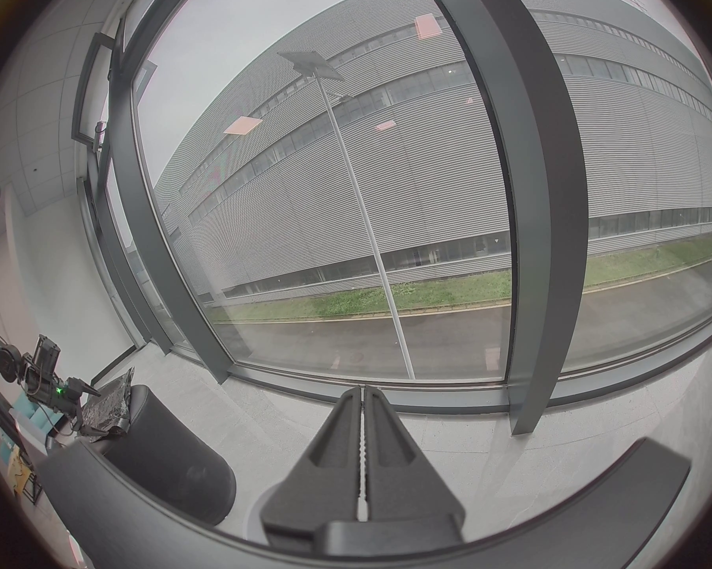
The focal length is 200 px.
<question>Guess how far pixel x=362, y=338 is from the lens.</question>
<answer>Roughly 65.2 cm.</answer>
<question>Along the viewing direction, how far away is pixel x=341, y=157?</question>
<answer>Roughly 42.1 cm.</answer>
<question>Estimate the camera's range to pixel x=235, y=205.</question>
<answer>Roughly 59.0 cm.</answer>
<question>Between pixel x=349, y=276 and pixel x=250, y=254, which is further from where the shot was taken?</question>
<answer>Pixel x=250, y=254.</answer>
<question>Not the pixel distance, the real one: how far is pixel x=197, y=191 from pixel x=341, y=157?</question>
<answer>Roughly 61.6 cm.</answer>
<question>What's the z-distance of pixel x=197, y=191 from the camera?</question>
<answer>Roughly 62.5 cm.</answer>
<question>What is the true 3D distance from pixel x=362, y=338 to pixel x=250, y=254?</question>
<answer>Roughly 47.8 cm.</answer>
